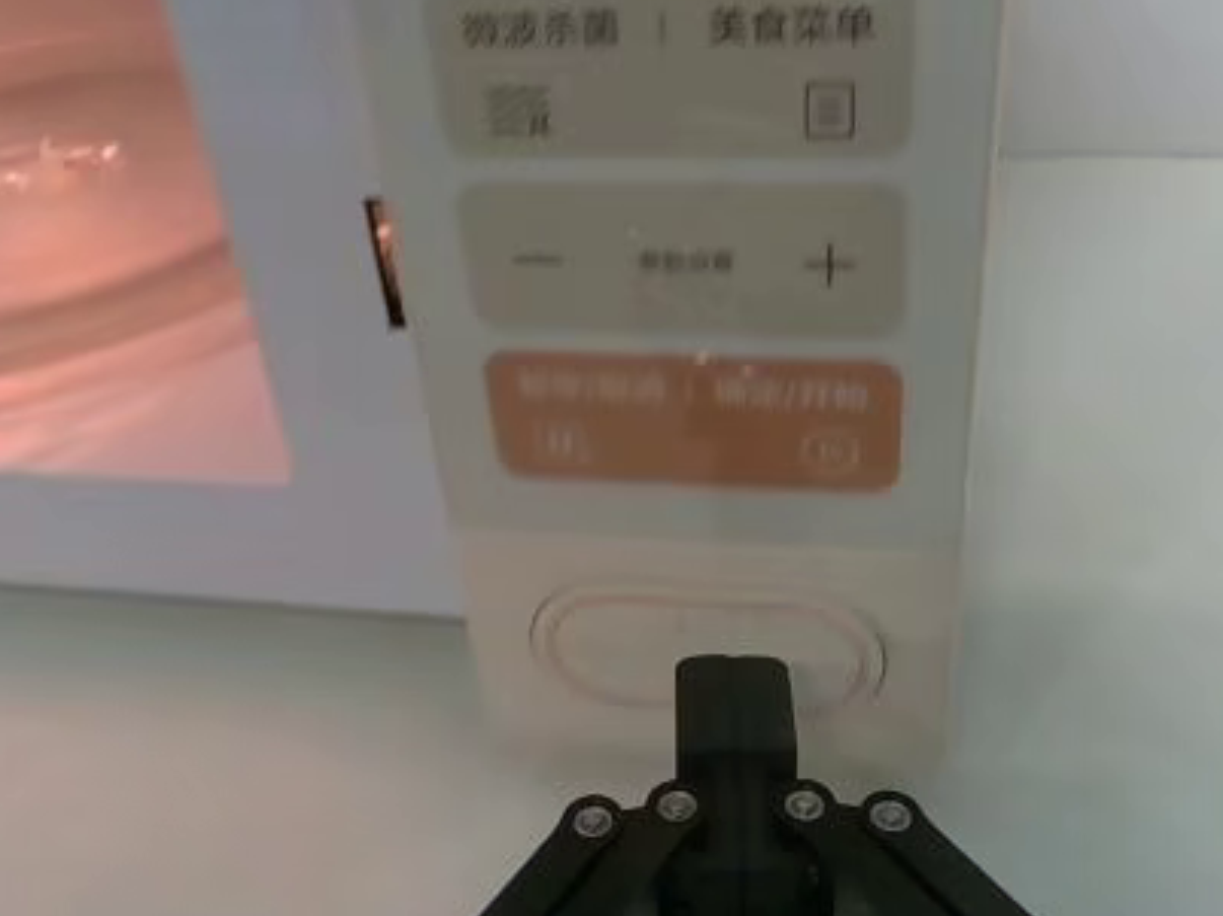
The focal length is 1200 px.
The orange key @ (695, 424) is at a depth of 17 centimeters.
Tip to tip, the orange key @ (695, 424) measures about 6 centimeters.
